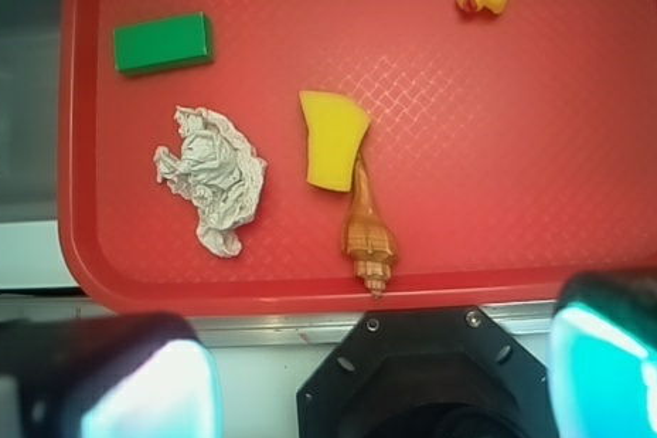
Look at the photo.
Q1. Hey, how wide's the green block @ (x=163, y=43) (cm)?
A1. Probably around 3.4 centimeters.

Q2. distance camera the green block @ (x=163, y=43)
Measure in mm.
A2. About 303 millimeters.

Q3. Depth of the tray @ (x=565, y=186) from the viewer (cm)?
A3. Roughly 30.9 centimeters from the viewpoint.

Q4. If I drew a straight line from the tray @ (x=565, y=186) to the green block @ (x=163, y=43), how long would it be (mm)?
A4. Just about 283 millimeters.

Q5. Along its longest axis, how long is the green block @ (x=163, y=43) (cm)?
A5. close to 6.6 centimeters

